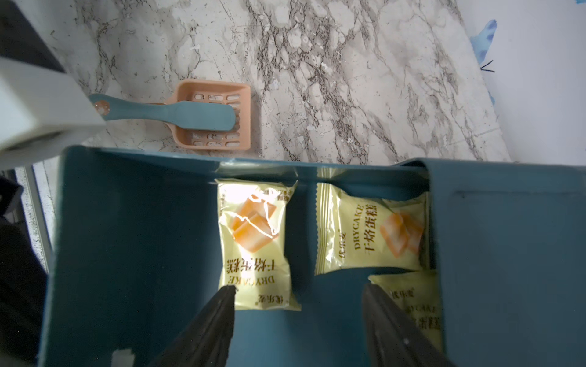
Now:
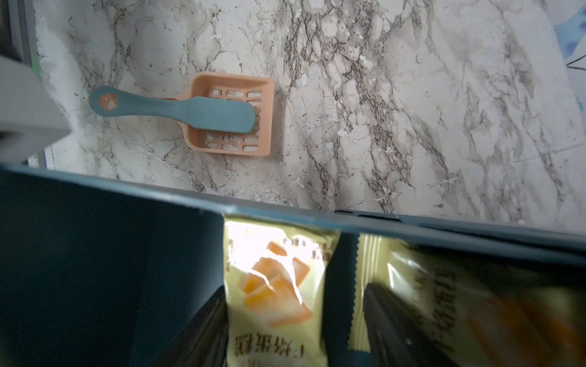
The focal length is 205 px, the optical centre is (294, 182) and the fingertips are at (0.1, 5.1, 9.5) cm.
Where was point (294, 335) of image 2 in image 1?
[267, 254]
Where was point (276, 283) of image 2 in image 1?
[254, 220]
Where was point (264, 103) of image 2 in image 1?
[243, 104]
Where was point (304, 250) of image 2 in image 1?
[272, 196]
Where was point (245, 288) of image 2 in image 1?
[233, 227]
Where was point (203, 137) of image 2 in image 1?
[189, 136]
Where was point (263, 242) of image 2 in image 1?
[246, 195]
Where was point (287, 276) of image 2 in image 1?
[262, 213]
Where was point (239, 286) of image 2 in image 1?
[228, 226]
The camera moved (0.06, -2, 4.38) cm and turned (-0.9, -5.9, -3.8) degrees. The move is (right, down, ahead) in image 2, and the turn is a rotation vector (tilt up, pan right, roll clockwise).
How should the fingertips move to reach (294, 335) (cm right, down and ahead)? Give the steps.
In image 1: (267, 254)
Lens distortion: small
Corrected for the turn = (267, 254) rotated by (0.9, 5.9, 3.8) degrees = (284, 249)
Shift in y = 249 - 335 = -86 px
Pixels from centre = 249 - 182 = 67 px
Depth = (focal length · move down - pixels from centre · move ahead) / shift = (205 · (-2) - 67 · 4.38) / (-86) = (-410 - 293.46) / (-86) = -703.46 / (-86) = 8.2 cm
Right of the camera ≈ 0.0 cm
Down from the camera ≈ 5.7 cm
From the fingertips = (right, down, depth) - fingertips = (0.0, 5.7, 8.2) - (0.1, 5.1, 9.5) = (-0.1, 0.6, -1.3) cm
Between the fingers? yes
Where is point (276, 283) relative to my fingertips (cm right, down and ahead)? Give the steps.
In image 1: (254, 220)
Lens distortion: small
Corrected for the turn = (254, 220) rotated by (0.9, 5.9, 3.8) degrees = (273, 214)
Shift in y = 214 - 283 = -69 px
Pixels from centre = 214 - 182 = 32 px
Depth = (focal length · move down - pixels from centre · move ahead) / shift = (205 · (-2) - 32 · 4.38) / (-69) = (-410 - 140.16) / (-69) = -550.16 / (-69) = 8.0 cm
Right of the camera ≈ -0.7 cm
Down from the camera ≈ 3.7 cm
From the fingertips = (right, down, depth) - fingertips = (-0.7, 3.7, 8.0) - (0.1, 5.1, 9.5) = (-0.8, -1.4, -1.5) cm
Between the fingers? no
